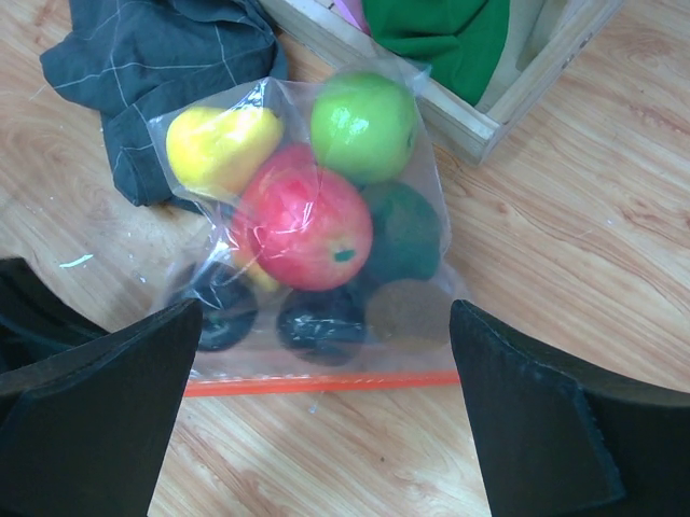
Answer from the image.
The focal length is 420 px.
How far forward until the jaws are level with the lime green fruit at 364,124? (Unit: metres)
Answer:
0.150 metres
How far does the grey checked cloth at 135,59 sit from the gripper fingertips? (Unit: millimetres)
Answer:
341 millimetres
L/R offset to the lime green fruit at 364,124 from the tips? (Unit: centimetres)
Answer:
Right 2.1 centimetres
